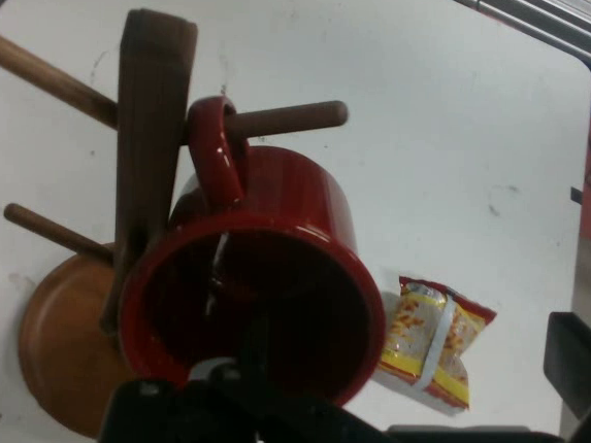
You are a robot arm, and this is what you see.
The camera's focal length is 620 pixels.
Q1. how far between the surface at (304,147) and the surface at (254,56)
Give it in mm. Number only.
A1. 114

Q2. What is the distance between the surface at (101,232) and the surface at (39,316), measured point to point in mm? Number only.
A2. 82

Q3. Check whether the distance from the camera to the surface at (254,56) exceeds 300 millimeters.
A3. yep

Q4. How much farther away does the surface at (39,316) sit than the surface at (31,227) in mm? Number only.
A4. 130

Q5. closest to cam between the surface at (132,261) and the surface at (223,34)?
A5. surface at (132,261)

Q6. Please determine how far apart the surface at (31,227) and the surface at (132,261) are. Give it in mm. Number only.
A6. 75

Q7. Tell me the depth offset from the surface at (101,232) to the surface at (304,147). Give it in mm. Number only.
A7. 90

